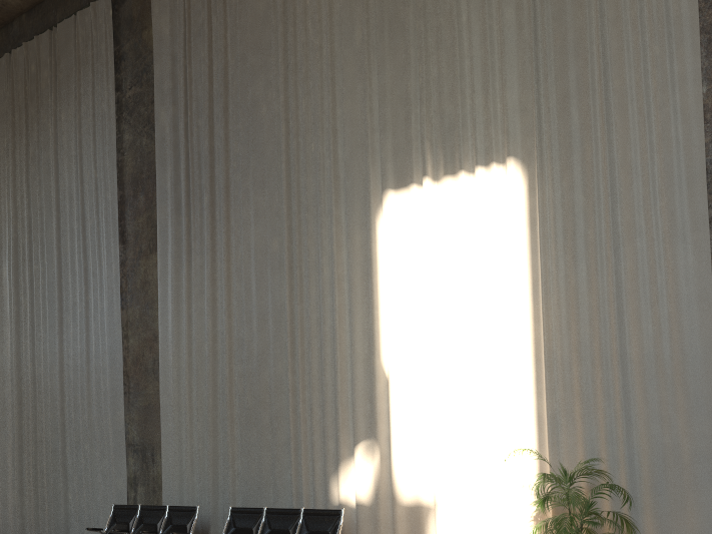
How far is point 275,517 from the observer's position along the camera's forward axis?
988 centimetres

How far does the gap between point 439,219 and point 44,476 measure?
8.44m

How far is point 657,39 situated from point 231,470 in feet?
23.1

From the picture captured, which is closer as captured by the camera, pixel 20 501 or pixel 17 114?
pixel 20 501

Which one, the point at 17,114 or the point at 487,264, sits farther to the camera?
the point at 17,114

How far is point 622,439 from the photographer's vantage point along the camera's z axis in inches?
325

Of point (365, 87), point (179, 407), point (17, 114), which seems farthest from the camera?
point (17, 114)

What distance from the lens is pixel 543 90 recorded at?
9436mm

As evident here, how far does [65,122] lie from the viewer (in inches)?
587

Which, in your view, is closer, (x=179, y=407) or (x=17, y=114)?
(x=179, y=407)

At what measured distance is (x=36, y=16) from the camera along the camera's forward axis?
1614cm

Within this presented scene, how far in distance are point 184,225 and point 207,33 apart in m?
2.62

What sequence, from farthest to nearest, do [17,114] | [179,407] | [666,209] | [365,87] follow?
[17,114], [179,407], [365,87], [666,209]

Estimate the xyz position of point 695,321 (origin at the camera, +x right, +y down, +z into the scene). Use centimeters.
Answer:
(306, 49, 806)

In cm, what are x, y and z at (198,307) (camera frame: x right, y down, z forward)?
(-219, 55, 1229)

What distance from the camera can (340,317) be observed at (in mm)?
10661

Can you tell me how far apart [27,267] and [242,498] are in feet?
21.0

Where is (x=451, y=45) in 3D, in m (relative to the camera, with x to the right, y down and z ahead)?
(1.03, -2.36, 10.21)

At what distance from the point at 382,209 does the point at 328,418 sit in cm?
254

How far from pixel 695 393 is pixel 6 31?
13932mm

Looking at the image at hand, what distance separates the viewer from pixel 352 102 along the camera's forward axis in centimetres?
1099

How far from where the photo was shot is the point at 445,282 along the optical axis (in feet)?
32.3

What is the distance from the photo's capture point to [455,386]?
9.51 metres
